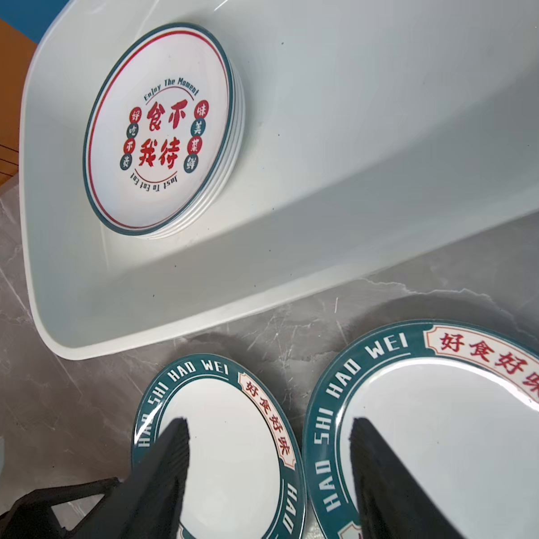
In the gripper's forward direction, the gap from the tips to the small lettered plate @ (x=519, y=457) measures 4.8 cm.
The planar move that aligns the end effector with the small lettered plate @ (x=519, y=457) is 15.1 cm to the right and 9.0 cm down.
